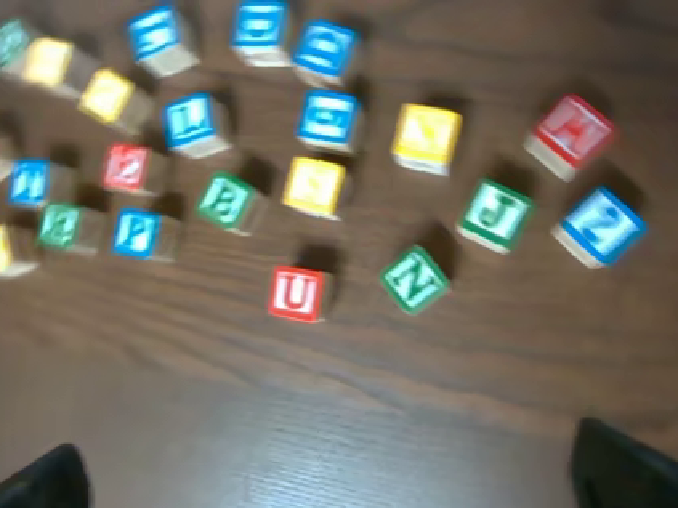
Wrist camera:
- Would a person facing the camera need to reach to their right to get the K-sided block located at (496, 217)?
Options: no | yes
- no
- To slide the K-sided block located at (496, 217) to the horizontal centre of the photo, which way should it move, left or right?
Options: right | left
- left
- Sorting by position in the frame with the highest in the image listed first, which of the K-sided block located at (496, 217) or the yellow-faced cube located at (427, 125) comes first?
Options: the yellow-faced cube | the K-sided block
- the yellow-faced cube
